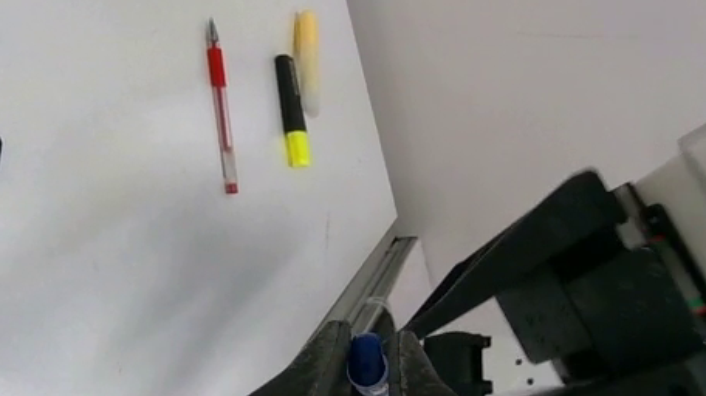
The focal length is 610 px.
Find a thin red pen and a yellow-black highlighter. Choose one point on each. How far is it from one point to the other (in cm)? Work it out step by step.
Thin red pen: pixel (215, 64), depth ≈ 47.0 cm
Yellow-black highlighter: pixel (294, 127), depth ≈ 57.3 cm
Difference across the image ≈ 5.1 cm
Depth difference = 57.3 − 47.0 = 10.3 cm
Total distance = √(difference across the image² + depth difference²) = √(5.1² + 10.3²) = 11.5 cm
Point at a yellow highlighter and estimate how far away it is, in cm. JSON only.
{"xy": [305, 25], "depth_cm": 61.2}
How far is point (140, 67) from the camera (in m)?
0.40
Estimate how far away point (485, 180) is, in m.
0.86
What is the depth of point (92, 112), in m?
0.36
